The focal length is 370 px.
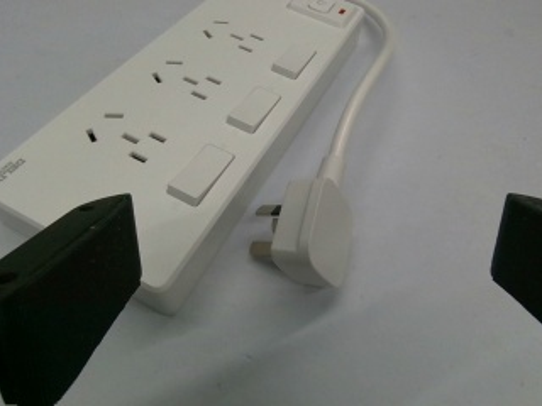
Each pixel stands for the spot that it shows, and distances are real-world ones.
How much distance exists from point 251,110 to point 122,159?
59 mm

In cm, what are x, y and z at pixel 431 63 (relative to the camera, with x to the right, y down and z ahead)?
(10.9, -9.5, 24.3)

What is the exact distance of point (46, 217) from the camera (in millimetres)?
133

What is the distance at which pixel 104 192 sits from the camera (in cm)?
14.1

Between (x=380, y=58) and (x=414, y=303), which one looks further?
(x=380, y=58)

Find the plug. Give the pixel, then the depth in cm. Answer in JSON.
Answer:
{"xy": [314, 230], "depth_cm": 12.8}

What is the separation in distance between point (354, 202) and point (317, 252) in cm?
5.6

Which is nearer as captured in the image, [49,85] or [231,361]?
[231,361]

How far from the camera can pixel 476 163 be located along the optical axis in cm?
19.6

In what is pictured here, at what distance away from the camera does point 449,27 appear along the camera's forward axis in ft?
0.888

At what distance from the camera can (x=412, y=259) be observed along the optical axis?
162 mm

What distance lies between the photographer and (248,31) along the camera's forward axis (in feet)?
0.671

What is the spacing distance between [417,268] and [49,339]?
14.1 cm

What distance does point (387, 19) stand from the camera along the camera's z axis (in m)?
0.241

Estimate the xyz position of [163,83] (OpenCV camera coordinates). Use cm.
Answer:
(-5.1, -5.7, 17.6)

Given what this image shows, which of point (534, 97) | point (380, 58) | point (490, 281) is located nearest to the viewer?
point (490, 281)

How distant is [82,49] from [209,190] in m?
0.145

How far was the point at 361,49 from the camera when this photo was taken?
0.245 metres
